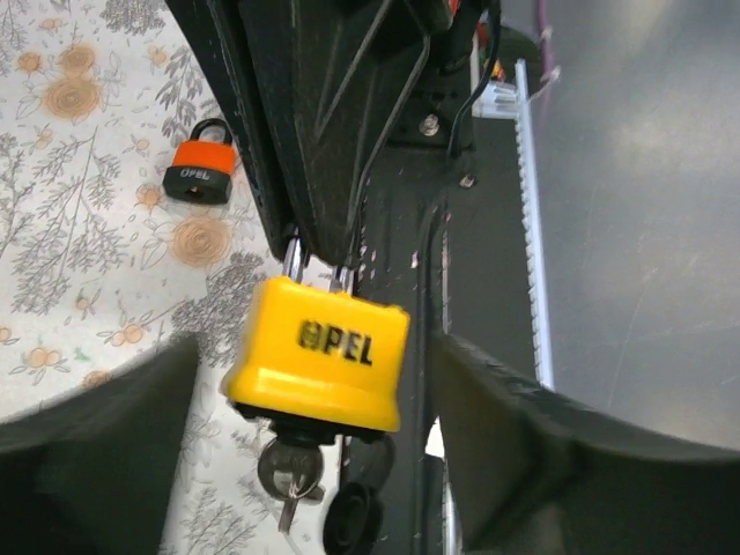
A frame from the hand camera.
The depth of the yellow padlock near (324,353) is 12.8 centimetres.
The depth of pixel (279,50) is 11.9 centimetres.
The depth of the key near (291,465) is 13.1 centimetres.
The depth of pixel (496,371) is 11.1 centimetres.
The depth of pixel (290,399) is 12.3 centimetres.
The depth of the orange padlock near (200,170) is 33.6 centimetres.
